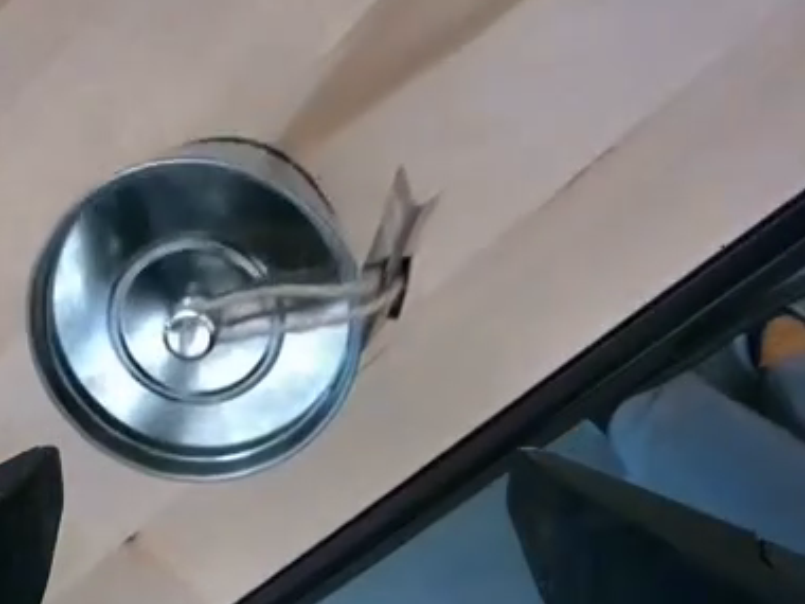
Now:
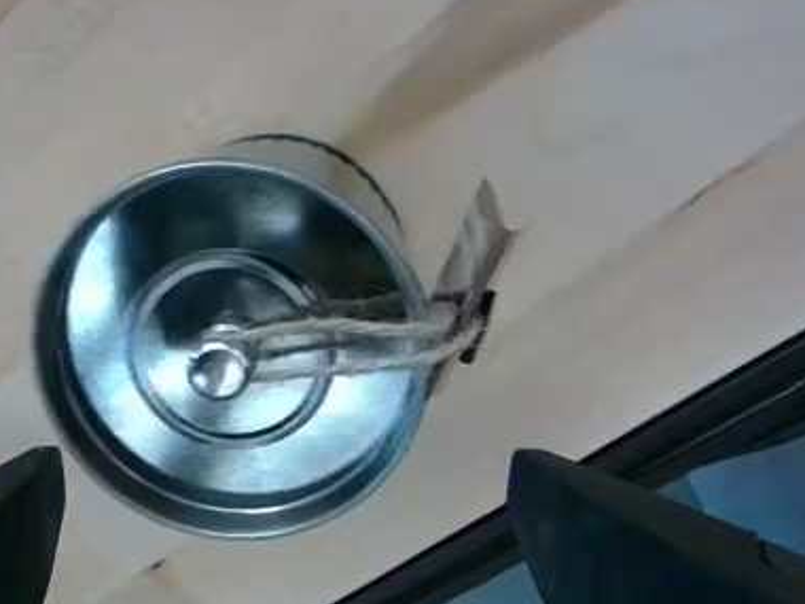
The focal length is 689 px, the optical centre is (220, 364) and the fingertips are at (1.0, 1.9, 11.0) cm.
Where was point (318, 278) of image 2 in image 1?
[267, 254]
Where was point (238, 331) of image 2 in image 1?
[203, 302]
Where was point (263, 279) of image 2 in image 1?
[222, 256]
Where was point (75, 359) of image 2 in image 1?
[61, 337]
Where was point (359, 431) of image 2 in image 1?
[308, 381]
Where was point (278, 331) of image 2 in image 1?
[237, 300]
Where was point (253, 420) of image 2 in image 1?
[218, 377]
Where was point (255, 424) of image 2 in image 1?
[220, 381]
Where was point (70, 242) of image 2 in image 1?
[56, 235]
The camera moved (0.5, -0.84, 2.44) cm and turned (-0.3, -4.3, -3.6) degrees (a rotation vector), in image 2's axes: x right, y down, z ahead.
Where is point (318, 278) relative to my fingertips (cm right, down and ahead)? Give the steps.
Same point in image 1: (267, 254)
Lens distortion: small
Without the rotation = (267, 254) rotated by (0.3, 4.3, 3.6) degrees = (326, 254)
Disparity in y = 254 - 278 = -24 px
Pixels from centre = 254 - 364 = -110 px
Depth = (focal length * move down - pixels from centre * move ahead) / disparity = (689 * (-0.84) - (-110) * 2.44) / (-24) = (-578.76 - (-268.4)) / (-24) = -310.36 / (-24) = 12.9 cm
Right of the camera = (x - centre x) * depth / focal length = (318 - 220) * 12.9 / 689 = 1.8 cm
Down from the camera = (y - centre y) * depth / focal length = (278 - 364) * 12.9 / 689 = -1.6 cm
Offset = (right, down, depth) - fingertips = (1.8, -1.6, 12.9) - (1.0, 1.9, 11.0) = (0.8, -3.5, 1.9) cm
Between the fingers? no
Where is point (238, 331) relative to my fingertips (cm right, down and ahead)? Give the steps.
Same point in image 1: (203, 302)
Lens distortion: small
Without the rotation = (203, 302) rotated by (0.3, 4.3, 3.6) degrees = (259, 299)
Disparity in y = 299 - 331 = -32 px
Pixels from centre = 299 - 364 = -65 px
Depth = (focal length * move down - pixels from centre * move ahead) / disparity = (689 * (-0.84) - (-65) * 2.44) / (-32) = (-578.76 - (-158.6)) / (-32) = -420.16 / (-32) = 13.1 cm
Right of the camera = (x - centre x) * depth / focal length = (238 - 220) * 13.1 / 689 = 0.3 cm
Down from the camera = (y - centre y) * depth / focal length = (331 - 364) * 13.1 / 689 = -0.6 cm
Offset = (right, down, depth) - fingertips = (0.3, -0.6, 13.1) - (1.0, 1.9, 11.0) = (-0.7, -2.5, 2.1) cm
Between the fingers? no
